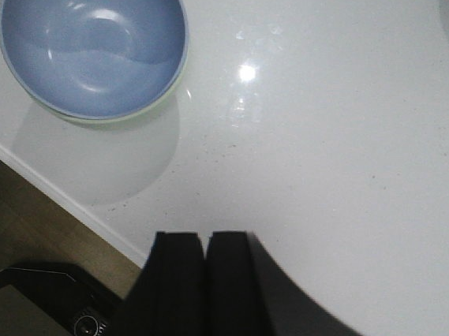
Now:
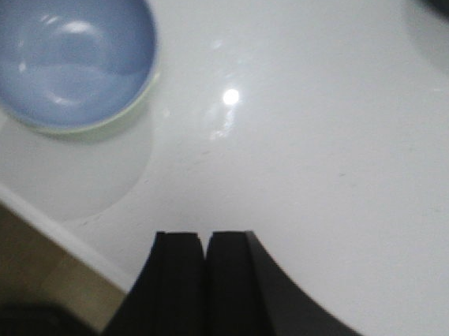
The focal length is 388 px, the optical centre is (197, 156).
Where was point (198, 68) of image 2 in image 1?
[225, 57]
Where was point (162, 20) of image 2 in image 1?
[190, 4]
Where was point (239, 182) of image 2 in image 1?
[261, 178]
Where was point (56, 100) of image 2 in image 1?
[83, 87]
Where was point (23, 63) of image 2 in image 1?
[49, 49]
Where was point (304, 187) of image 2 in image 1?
[326, 186]
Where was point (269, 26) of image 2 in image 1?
[301, 14]
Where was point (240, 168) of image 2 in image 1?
[263, 163]
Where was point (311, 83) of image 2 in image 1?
[340, 77]
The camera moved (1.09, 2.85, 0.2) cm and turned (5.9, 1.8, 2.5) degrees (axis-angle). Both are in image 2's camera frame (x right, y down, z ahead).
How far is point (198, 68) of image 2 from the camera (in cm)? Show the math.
In image 1: (225, 57)
Lens distortion: small
Corrected for the turn = (225, 57) rotated by (-5.9, -1.8, -2.5) degrees = (209, 98)
Shift in y = 98 − 68 = 30 px
Pixels from centre = 98 − 156 = -58 px
Depth = (focal length × move down − pixels from centre × move ahead) ÷ shift = (388 × 2.85 − (-58) × 0.2) ÷ 30 = (1105.8 − (-11.6)) ÷ 30 = 1117.4 ÷ 30 = 37.2 cm
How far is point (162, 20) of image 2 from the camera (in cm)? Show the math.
In image 1: (190, 4)
Lens distortion: small
Corrected for the turn = (190, 4) rotated by (-5.9, -1.8, -2.5) degrees = (173, 49)
Shift in y = 49 − 20 = 29 px
Pixels from centre = 49 − 156 = -107 px
Depth = (focal length × move down − pixels from centre × move ahead) ÷ shift = (388 × 2.85 − (-107) × 0.2) ÷ 29 = (1105.8 − (-21.4)) ÷ 29 = 1127.2 ÷ 29 = 38.9 cm
